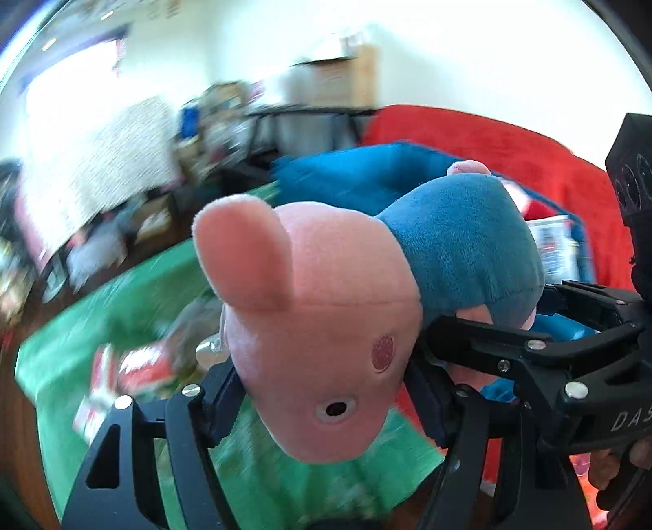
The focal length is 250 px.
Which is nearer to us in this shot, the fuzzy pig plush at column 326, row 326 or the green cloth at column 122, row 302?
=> The fuzzy pig plush
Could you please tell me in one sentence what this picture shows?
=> A black robotic gripper is close to a pink and blue plush toy, with a cluttered room behind it.
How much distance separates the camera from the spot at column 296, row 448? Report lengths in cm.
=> 9.2 centimeters
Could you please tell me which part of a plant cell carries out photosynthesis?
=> The chloroplast
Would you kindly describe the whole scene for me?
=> A pink plush toy with a blue outfit is in front of a black gripper, above a crumpled green sheet with some packaged items on it. Behind it are a blue fabric container and a bright red covering. Farther back, a cluttered room has a bright window, a pale wall and a cardboard box on a dark table.
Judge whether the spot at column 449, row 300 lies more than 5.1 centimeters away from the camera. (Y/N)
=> Y
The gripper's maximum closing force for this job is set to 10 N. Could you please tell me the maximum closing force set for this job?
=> The maximum closing force is set to 10 N.
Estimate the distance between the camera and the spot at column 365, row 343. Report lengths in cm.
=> 7.8 centimeters
